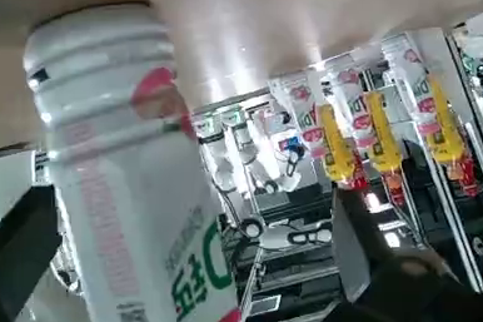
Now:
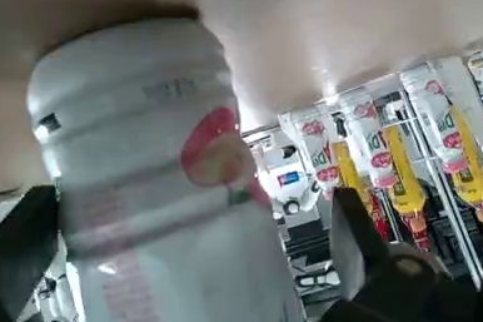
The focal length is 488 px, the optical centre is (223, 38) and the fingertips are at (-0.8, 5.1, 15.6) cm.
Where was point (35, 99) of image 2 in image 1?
[29, 60]
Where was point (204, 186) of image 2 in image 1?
[146, 118]
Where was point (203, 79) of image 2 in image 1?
[148, 47]
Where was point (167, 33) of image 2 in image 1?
[122, 15]
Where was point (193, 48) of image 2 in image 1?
[141, 25]
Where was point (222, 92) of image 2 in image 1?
[162, 56]
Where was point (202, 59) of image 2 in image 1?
[147, 33]
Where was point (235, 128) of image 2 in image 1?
[172, 82]
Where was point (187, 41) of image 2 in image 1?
[137, 21]
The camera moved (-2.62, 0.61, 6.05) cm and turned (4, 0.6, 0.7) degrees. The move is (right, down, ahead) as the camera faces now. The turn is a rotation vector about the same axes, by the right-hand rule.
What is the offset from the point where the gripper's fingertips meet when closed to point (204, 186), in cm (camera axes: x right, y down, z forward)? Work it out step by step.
Same point in image 1: (146, 118)
Lens distortion: small
Corrected for the turn = (146, 118) rotated by (-4, -0.6, -0.7) degrees = (141, 155)
Shift in x = 141 − 204 = -63 px
Pixels from centre = 141 − 223 = -82 px
Depth = (focal length × move right − pixels from centre × move ahead) ÷ shift = (488 × (-2.62) − (-82) × 6.05) ÷ (-63) = (-1278.56 − (-496.1)) ÷ (-63) = -782.46 ÷ (-63) = 12.4 cm
Right of the camera = (x − centre x) × depth ÷ focal length = (204 − 223) × 12.4 ÷ 488 = -0.5 cm
Down from the camera = (y − centre y) × depth ÷ focal length = (186 − 38) × 12.4 ÷ 488 = 3.8 cm
From the fingertips = (right, down, depth) − fingertips = (-0.5, 3.8, 12.4) − (-0.8, 5.1, 15.6) = (0.3, -1.3, -3.2) cm
Between the fingers? maybe
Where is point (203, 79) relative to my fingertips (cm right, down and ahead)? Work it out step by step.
Same point in image 1: (148, 47)
Lens distortion: small
Corrected for the turn = (148, 47) rotated by (-4, -0.6, -0.7) degrees = (143, 82)
Shift in x = 143 − 203 = -60 px
Pixels from centre = 143 − 223 = -80 px
Depth = (focal length × move right − pixels from centre × move ahead) ÷ shift = (488 × (-2.62) − (-80) × 6.05) ÷ (-60) = (-1278.56 − (-484)) ÷ (-60) = -794.56 ÷ (-60) = 13.2 cm
Right of the camera = (x − centre x) × depth ÷ focal length = (203 − 223) × 13.2 ÷ 488 = -0.5 cm
Down from the camera = (y − centre y) × depth ÷ focal length = (79 − 38) × 13.2 ÷ 488 = 1.1 cm
From the fingertips = (right, down, depth) − fingertips = (-0.5, 1.1, 13.2) − (-0.8, 5.1, 15.6) = (0.3, -4.0, -2.4) cm
Between the fingers? no
